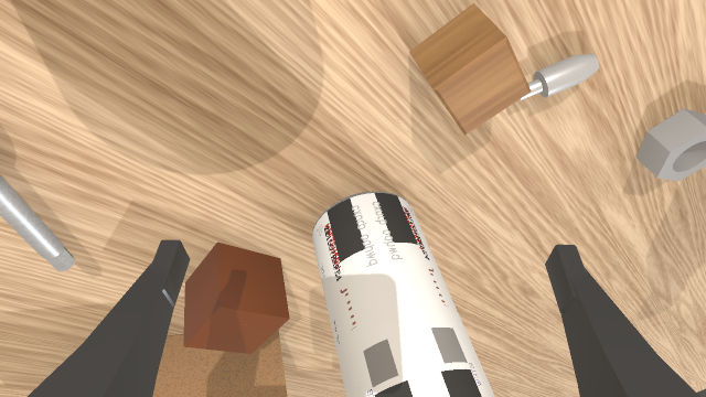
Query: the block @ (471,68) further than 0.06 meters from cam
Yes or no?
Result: Yes.
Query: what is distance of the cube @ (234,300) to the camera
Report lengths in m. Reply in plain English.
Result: The cube @ (234,300) appears at a camera distance of 0.195 meters.
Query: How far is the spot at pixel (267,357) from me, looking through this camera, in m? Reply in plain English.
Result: The z-distance from the camera to the spot at pixel (267,357) is 0.263 meters.
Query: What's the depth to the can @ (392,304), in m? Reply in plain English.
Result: The can @ (392,304) appears at a camera distance of 0.165 meters.
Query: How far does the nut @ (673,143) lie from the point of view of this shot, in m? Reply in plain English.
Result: Looking through the camera, the nut @ (673,143) is about 0.216 meters away.
